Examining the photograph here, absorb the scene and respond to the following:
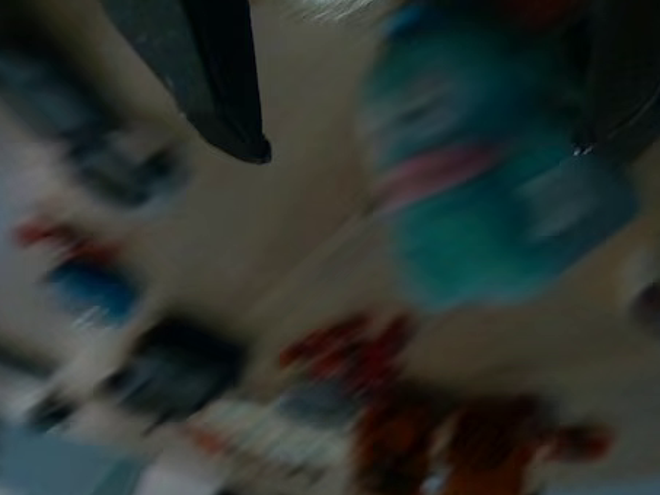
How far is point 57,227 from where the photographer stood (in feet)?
1.293

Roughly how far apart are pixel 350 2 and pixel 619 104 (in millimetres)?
145

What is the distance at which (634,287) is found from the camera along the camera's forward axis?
0.273 meters

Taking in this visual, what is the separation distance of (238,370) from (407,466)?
0.160 meters

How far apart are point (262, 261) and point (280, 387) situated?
20.8cm

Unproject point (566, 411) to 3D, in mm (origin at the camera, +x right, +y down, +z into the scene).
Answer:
(195, 135, 467)

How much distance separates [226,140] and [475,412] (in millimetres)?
434

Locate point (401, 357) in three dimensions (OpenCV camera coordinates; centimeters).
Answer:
(5.6, 8.4, 44.6)

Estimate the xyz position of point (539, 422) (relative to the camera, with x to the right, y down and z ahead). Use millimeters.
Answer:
(180, 150, 487)

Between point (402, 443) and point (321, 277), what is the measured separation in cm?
17.0

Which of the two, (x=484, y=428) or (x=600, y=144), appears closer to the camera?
(x=600, y=144)

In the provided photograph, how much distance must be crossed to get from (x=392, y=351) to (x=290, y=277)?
0.108 meters

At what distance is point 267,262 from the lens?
37.8 centimetres

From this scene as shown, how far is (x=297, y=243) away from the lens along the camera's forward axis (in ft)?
1.146

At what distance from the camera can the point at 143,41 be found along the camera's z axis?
7.4 centimetres

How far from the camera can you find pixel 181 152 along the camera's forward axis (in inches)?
11.34

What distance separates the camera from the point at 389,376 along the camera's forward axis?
18.53 inches

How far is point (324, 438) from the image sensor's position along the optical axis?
24.06 inches

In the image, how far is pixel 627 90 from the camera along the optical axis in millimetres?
79
